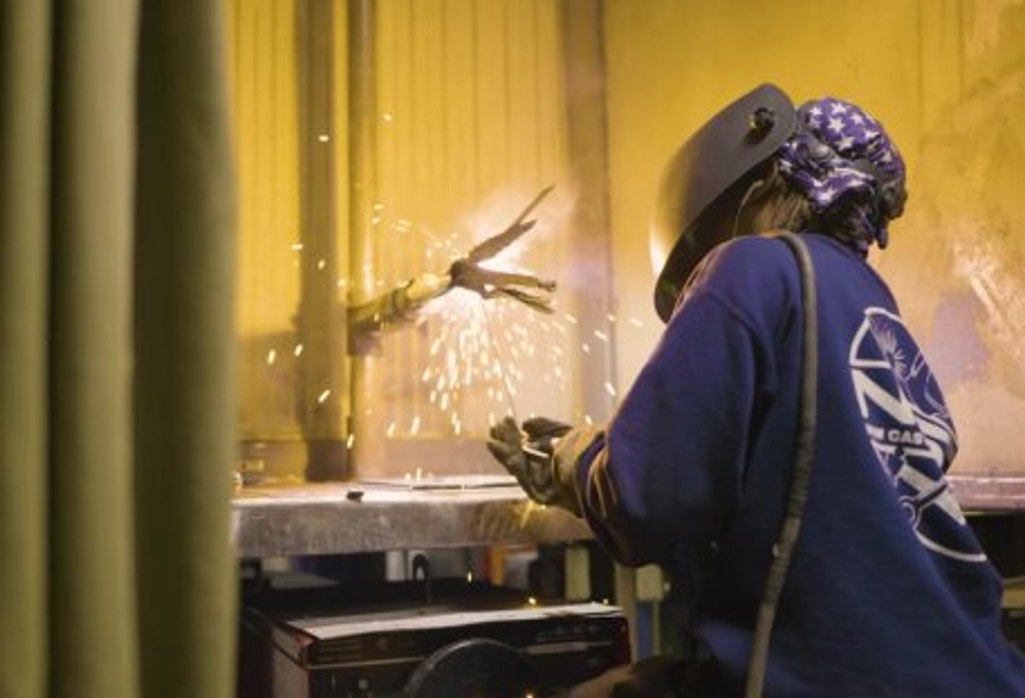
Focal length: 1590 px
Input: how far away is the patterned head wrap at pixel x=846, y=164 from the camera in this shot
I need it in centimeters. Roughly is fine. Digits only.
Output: 215
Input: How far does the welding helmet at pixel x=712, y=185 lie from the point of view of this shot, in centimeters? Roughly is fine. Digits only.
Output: 221
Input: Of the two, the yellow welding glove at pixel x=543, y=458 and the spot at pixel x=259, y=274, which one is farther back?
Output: spot at pixel x=259, y=274
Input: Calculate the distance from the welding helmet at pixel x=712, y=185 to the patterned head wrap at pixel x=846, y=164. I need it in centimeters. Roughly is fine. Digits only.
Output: 18
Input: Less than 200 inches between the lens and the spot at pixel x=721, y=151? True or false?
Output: True.
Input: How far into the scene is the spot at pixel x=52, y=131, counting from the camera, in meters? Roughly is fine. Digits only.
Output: 1.31
